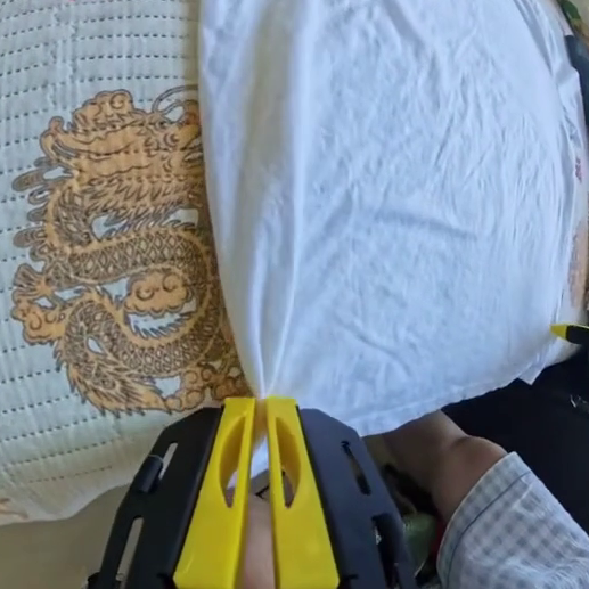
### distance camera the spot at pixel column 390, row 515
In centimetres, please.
6.5 cm

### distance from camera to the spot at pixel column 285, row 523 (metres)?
0.062 m

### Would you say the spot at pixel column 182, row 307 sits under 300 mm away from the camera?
yes

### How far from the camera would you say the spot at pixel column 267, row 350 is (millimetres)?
162 mm

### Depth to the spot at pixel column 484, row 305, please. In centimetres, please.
29.4 cm

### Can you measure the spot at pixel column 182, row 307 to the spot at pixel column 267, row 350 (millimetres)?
48 mm

